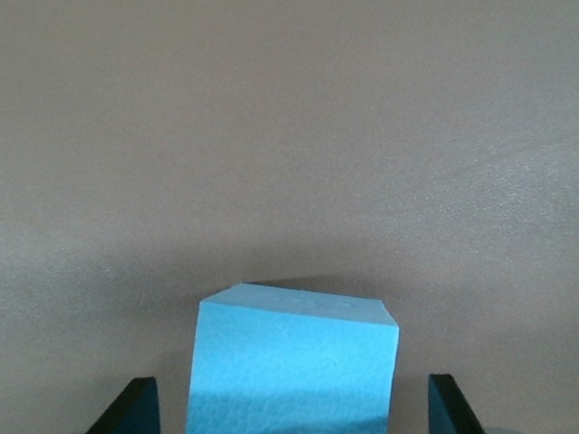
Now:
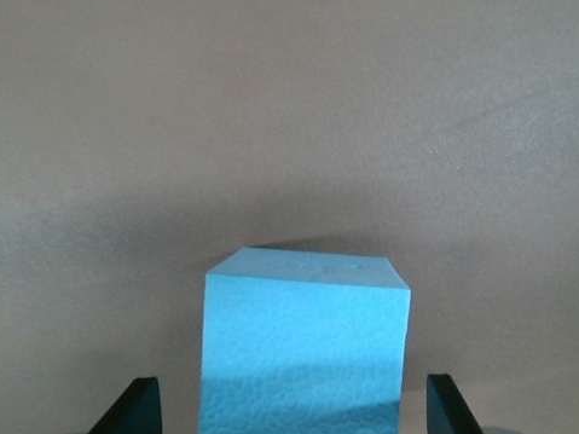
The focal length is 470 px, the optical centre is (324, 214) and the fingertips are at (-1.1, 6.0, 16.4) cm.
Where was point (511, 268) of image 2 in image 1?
[505, 317]
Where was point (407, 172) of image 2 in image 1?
[404, 216]
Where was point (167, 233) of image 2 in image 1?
[167, 266]
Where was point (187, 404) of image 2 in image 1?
out of view
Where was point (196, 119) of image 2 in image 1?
[203, 157]
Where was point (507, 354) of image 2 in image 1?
[500, 405]
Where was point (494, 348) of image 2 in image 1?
[487, 397]
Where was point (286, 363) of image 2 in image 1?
[273, 394]
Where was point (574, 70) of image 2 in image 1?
[566, 127]
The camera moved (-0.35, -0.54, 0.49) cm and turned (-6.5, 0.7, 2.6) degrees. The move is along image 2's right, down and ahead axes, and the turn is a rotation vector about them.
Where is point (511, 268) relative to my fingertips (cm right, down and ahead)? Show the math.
Match in image 1: (505, 317)
Lens distortion: small
Corrected for the turn = (505, 317) rotated by (6.5, -0.7, -2.6) degrees = (499, 254)
Disparity in y = 254 - 268 = -14 px
Pixels from centre = 254 - 214 = 40 px
Depth = (focal length * move down - pixels from centre * move ahead) / disparity = (470 * (-0.54) - 40 * 0.49) / (-14) = (-253.8 - 19.6) / (-14) = -273.4 / (-14) = 19.5 cm
Right of the camera = (x - centre x) * depth / focal length = (511 - 324) * 19.5 / 470 = 7.8 cm
Down from the camera = (y - centre y) * depth / focal length = (268 - 214) * 19.5 / 470 = 2.2 cm
From the fingertips = (right, down, depth) - fingertips = (7.8, 2.2, 19.5) - (-1.1, 6.0, 16.4) = (8.9, -3.8, 3.1) cm
Would closing now pinch that exact spot? no
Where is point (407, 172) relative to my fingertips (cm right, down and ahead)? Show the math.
Match in image 1: (404, 216)
Lens distortion: small, but the shift is too small to rely on once the turn is undone
Depth: about 19.0 cm
Right of the camera = (x - centre x) * depth / focal length = (407 - 324) * 19.0 / 470 = 3.4 cm
Down from the camera = (y - centre y) * depth / focal length = (172 - 214) * 19.0 / 470 = -1.7 cm
From the fingertips = (right, down, depth) - fingertips = (3.4, -1.7, 19.0) - (-1.1, 6.0, 16.4) = (4.5, -7.7, 2.6) cm
Would closing now pinch that exact spot? no
